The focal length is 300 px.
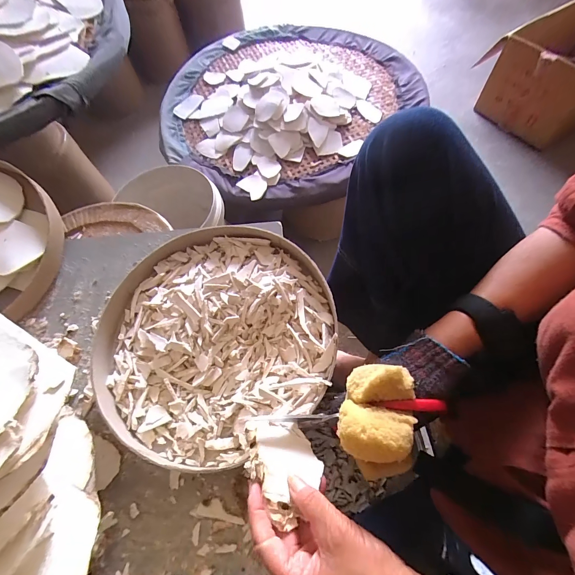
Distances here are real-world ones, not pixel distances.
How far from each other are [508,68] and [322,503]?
1.408 metres

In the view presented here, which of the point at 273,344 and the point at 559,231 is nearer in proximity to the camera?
the point at 559,231

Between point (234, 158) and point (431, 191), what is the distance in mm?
694

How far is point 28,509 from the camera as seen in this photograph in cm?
25.2

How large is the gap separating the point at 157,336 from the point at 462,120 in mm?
1398

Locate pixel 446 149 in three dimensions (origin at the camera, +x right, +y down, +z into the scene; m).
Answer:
(0.165, -0.143, 0.310)

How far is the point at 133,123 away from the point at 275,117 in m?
0.901

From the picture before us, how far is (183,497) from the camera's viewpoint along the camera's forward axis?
1.105 ft

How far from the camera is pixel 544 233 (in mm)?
284

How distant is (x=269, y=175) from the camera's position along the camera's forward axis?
0.832 m

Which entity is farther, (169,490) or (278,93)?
(278,93)

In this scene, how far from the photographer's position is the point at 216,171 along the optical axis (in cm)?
88.2

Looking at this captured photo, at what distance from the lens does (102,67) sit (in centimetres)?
71.8

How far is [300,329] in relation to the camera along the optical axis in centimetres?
38.1

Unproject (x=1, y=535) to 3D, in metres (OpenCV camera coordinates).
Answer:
(-0.226, 0.196, 0.236)

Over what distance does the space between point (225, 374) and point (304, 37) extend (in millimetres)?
1110

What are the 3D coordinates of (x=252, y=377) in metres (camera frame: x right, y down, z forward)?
(-0.043, 0.109, 0.365)

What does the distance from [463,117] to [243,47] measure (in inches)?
34.85

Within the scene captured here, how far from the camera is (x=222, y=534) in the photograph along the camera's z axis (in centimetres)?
31.9

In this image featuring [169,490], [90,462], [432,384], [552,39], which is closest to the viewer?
[432,384]

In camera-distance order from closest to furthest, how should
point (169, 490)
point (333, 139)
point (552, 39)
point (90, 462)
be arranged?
point (90, 462)
point (169, 490)
point (333, 139)
point (552, 39)

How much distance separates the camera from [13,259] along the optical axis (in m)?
0.434

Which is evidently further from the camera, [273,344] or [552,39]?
[552,39]
